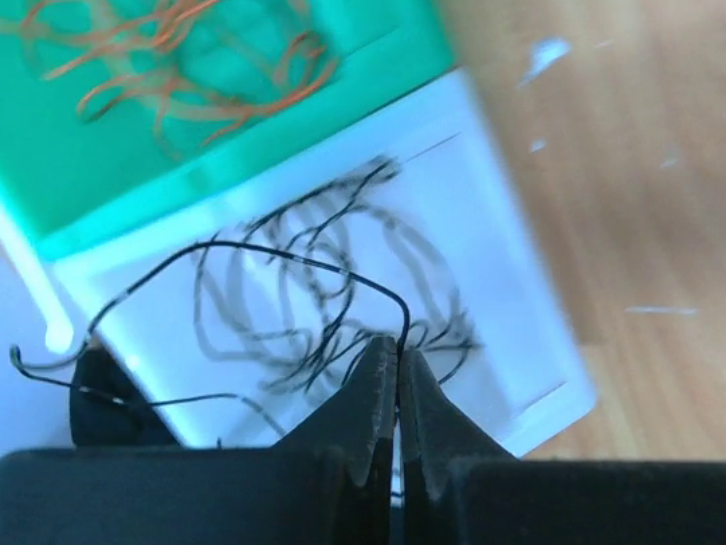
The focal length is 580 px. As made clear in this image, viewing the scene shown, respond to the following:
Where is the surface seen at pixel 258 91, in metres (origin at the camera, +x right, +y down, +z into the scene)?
(-0.041, -0.071, 0.231)

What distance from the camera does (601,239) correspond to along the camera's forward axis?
19.0 centimetres

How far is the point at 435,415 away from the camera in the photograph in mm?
94

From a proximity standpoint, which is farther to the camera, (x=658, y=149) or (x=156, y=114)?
(x=156, y=114)

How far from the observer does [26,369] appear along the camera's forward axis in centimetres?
49.6

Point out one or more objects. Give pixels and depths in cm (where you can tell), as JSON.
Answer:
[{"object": "single black cable", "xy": [281, 251]}, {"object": "green bin", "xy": [387, 51], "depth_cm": 14.9}, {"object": "white bin", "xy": [501, 300], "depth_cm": 17.5}]

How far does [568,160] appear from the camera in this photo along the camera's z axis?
0.182 metres

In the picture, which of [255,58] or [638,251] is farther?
[255,58]

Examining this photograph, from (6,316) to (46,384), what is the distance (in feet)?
0.216

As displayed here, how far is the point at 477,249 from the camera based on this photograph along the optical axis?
170 mm

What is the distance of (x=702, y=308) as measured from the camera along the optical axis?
0.183 meters

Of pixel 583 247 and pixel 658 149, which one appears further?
pixel 583 247

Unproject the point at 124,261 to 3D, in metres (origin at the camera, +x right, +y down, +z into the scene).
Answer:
(-0.084, -0.004, 0.210)

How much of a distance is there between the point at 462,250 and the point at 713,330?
0.304 feet

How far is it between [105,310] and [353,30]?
0.166 metres

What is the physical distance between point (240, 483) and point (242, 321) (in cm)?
26.5

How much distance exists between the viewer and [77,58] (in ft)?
0.797

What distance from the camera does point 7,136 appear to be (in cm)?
23.2
